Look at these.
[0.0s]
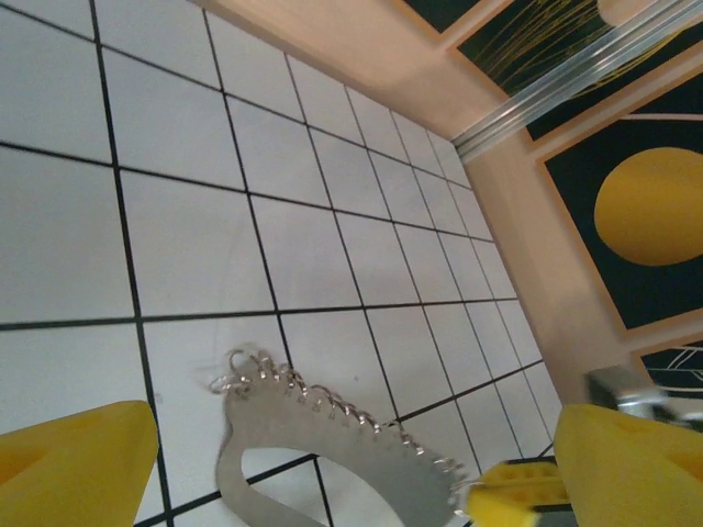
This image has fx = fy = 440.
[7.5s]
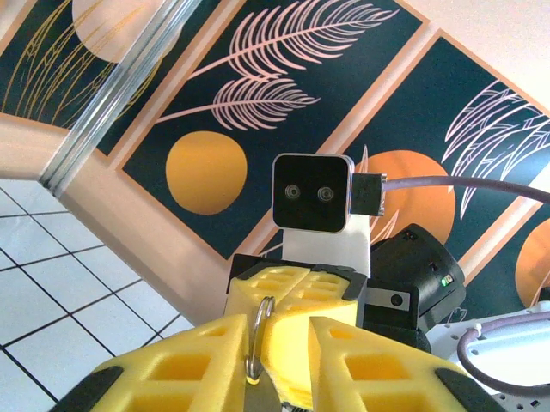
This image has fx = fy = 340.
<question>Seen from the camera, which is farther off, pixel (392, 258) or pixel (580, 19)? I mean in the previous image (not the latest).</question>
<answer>pixel (580, 19)</answer>
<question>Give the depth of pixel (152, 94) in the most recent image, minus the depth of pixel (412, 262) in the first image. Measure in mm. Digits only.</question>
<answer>236</answer>
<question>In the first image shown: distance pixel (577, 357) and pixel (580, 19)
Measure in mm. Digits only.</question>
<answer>514</answer>
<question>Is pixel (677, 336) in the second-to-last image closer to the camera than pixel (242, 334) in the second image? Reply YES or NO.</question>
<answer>NO</answer>
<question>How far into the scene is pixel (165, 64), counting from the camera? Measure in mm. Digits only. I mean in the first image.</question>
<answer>336</answer>
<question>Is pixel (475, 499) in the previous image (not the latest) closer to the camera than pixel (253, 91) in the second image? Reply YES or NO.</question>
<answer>YES</answer>
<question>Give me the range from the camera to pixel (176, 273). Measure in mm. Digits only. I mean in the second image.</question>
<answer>736</answer>
